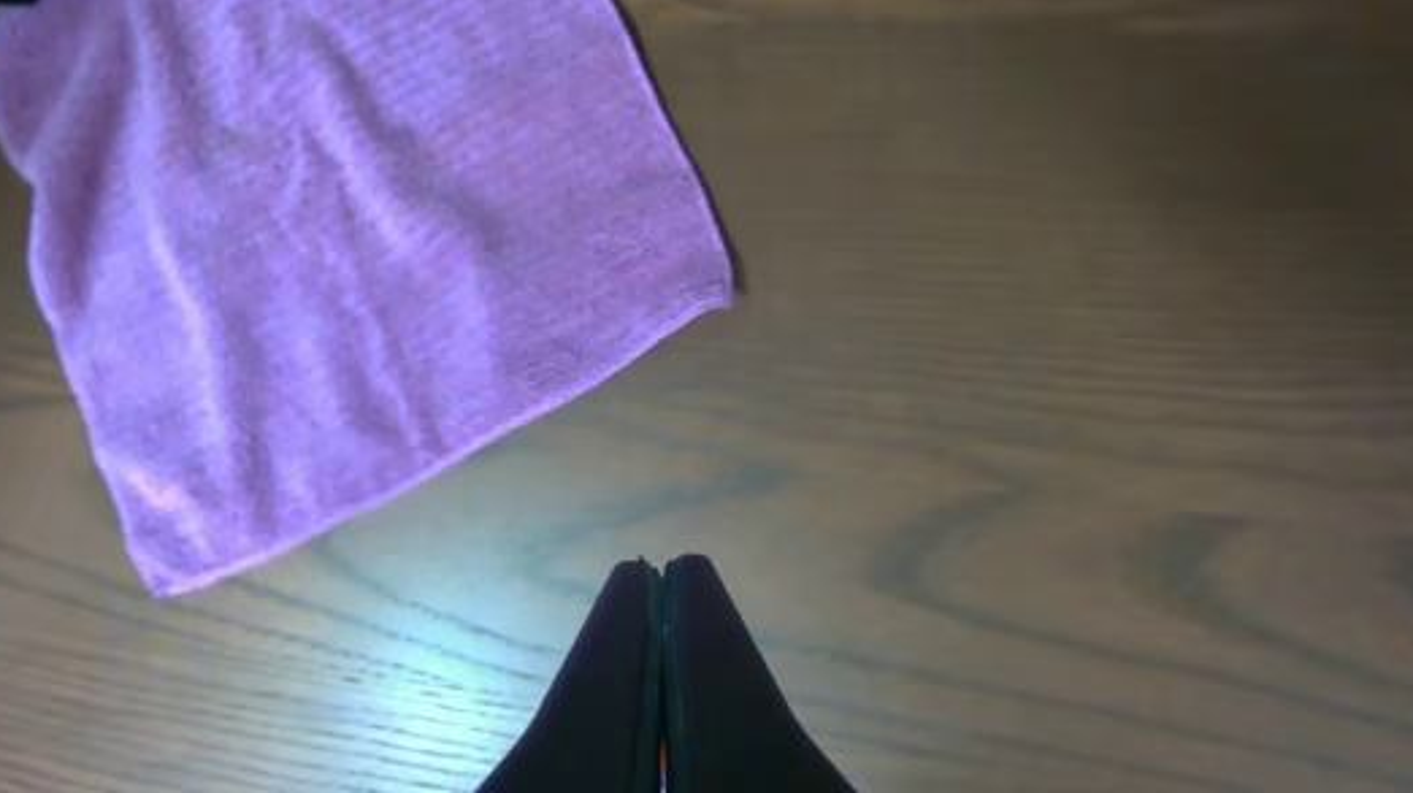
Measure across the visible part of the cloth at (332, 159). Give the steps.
True size ≈ 29.1 cm
Endpoints: (40, 301), (618, 21)
Size in pixels = √((618 − 40)² + (301 − 21)²) = 642 px
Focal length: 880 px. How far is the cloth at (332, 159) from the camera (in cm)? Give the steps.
Distance from the camera = focal length × true size / size in pixels = 880 × 29.1 / 642 = 39.9 cm
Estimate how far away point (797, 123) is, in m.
0.352
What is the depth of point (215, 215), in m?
0.388
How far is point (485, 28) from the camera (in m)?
0.376
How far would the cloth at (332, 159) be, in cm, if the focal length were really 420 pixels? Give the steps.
Distance from the camera = focal length × true size / size in pixels = 420 × 29.1 / 642 = 19.0 cm
